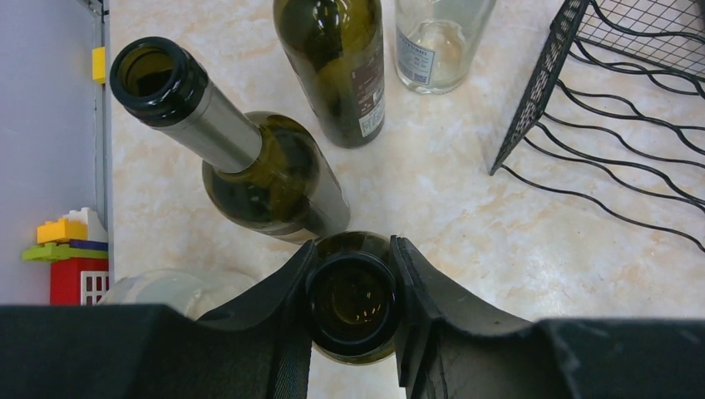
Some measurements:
From the camera's view, which side of the gripper is the foil-necked green bottle located at (258, 166) not on, left or right? right
Is the sign of range_to(the green wine bottle located at (352, 307)) minus range_to(the foil-necked green bottle located at (258, 166)) positive or negative? negative
From the camera's view, which way should the gripper move to get away from the foil-necked green bottle located at (258, 166): right or left? right
